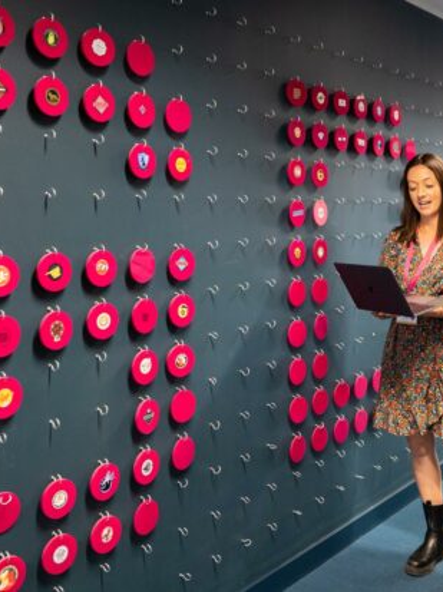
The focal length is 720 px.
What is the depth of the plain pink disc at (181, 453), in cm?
219.7
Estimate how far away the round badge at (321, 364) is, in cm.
277.9
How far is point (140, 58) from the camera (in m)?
1.983
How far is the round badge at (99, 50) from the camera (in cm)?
187.2
